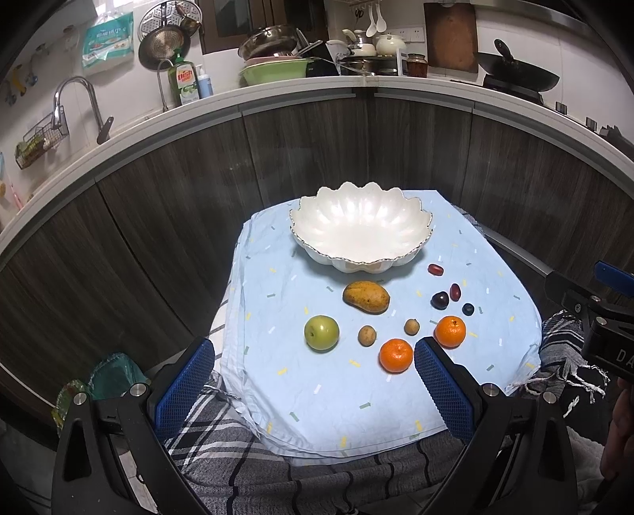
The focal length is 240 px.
The front-to-back separation from the green apple at [321, 333] back to the empty white bowl at [359, 228] is 22 cm.
The front-to-back separation from pixel [443, 328] back to the mango at [365, 297] is 6 cm.
The front-to-back separation from pixel [460, 329] back to pixel [323, 114] is 34 cm.
The front-to-back separation from pixel [308, 417] back to pixel [171, 255] is 32 cm.
The picture puts pixel [204, 398] at a depth of 25 cm.
From the green apple at [321, 333] to the mango at [365, 297] it is 9 cm.
Pixel [277, 445] lies at roughly 22 cm from the camera.
